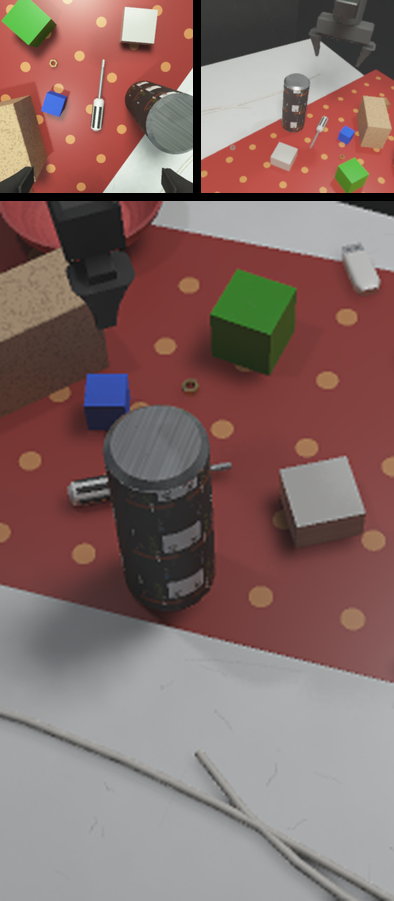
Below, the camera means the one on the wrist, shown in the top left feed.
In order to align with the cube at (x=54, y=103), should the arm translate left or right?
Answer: left
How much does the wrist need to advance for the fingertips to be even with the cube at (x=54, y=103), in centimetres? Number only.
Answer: 17
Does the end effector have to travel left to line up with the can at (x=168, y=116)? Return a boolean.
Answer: false
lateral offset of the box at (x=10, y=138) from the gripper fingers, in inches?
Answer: 4 to the left
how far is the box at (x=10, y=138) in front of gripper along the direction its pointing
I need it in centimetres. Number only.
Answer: 12
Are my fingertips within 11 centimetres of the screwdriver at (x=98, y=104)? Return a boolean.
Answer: false
